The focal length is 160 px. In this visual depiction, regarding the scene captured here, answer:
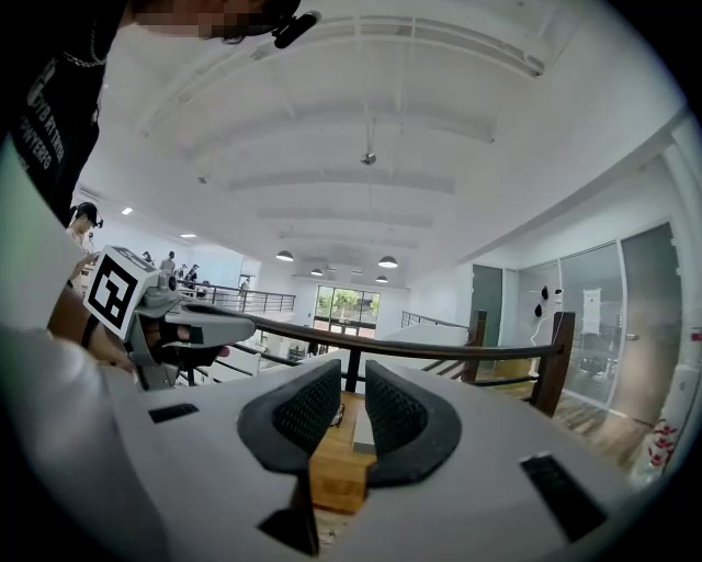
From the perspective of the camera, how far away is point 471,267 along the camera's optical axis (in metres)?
3.410

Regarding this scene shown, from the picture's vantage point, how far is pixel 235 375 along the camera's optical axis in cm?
81.2

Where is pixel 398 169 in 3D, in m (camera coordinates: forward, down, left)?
(2.956, -2.240, -0.932)

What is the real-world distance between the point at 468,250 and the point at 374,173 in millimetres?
2466

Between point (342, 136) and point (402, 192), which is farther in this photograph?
point (402, 192)

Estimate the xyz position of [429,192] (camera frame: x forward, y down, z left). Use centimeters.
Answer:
(338.2, -200.9, -176.7)

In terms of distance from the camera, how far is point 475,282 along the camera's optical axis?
11.078 ft

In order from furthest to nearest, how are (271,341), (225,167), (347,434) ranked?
(271,341), (225,167), (347,434)

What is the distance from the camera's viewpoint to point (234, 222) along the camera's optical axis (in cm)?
496.9

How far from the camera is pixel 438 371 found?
7.182ft

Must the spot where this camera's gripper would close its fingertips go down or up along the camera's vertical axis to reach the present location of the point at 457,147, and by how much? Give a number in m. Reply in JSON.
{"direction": "up", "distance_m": 2.251}

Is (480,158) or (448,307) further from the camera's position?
(448,307)

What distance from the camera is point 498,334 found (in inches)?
123.08

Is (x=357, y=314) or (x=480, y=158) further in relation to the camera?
(x=357, y=314)

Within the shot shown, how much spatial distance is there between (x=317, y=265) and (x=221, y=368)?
21.233 ft

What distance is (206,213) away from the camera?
13.694ft

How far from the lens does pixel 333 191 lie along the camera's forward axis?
3.964 meters

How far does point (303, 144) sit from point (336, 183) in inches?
49.56

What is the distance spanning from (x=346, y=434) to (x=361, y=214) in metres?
5.179

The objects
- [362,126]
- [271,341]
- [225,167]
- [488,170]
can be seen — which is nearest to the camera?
[488,170]

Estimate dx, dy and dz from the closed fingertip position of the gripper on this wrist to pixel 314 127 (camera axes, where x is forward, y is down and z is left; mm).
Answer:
(1911, -2420, 597)

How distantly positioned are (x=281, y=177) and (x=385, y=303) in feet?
19.621

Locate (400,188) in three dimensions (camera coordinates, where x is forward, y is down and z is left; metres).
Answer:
(3.465, -2.105, -1.105)

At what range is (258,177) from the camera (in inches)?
140.64

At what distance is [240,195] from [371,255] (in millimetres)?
5324

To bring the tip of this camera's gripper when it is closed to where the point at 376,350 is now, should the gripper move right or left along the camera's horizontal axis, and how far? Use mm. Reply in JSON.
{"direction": "right", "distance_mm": 141}

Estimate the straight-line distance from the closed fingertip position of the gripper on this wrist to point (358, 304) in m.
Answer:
6.985
